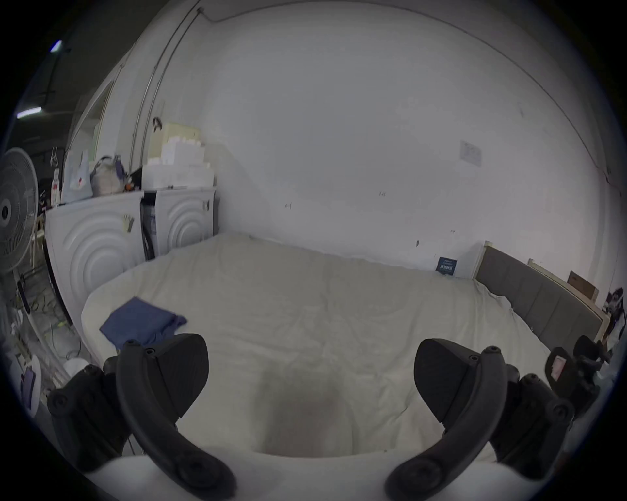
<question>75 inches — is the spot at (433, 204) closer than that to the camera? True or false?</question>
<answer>true</answer>
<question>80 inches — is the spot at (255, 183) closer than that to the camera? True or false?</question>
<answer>true</answer>
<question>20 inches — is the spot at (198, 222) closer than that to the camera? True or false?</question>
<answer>false</answer>
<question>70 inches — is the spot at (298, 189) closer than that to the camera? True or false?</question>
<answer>true</answer>
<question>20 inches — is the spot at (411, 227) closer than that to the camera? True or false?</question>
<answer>false</answer>
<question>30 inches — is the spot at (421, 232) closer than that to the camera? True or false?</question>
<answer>false</answer>
